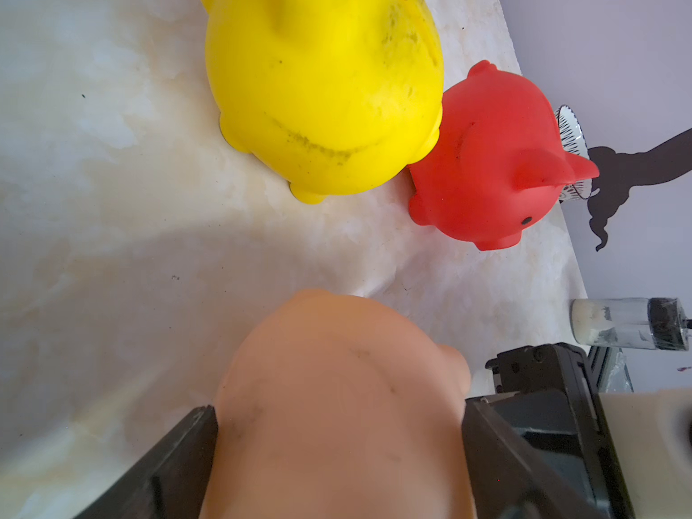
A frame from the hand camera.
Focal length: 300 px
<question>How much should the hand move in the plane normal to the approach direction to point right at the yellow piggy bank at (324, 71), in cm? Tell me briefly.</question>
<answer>It's 0.4 cm left and 9.5 cm up.</answer>
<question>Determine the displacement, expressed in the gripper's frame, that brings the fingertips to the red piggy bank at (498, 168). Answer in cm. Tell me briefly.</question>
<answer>You'd move 10.4 cm right, 4.8 cm up and 13.1 cm forward.</answer>
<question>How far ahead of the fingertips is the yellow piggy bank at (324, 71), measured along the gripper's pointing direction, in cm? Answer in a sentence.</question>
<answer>The approach-axis offset between the TCP and the yellow piggy bank at (324, 71) is 6.1 cm.</answer>
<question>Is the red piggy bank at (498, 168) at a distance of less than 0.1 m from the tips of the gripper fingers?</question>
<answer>No</answer>
